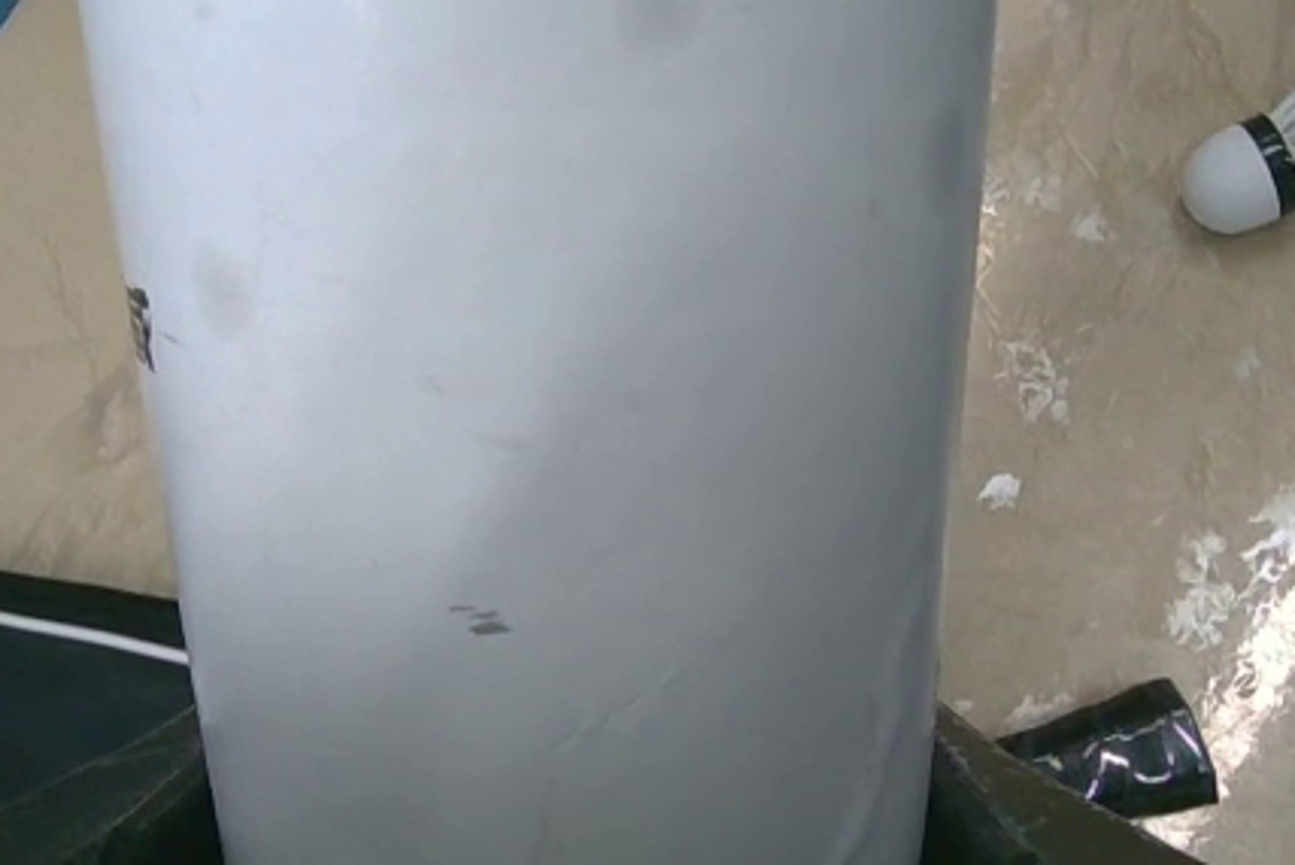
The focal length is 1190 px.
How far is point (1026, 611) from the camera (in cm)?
29.7
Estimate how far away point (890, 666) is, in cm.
8.4
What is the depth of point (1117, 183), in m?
0.32
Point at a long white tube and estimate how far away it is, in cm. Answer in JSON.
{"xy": [541, 77], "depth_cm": 6.2}
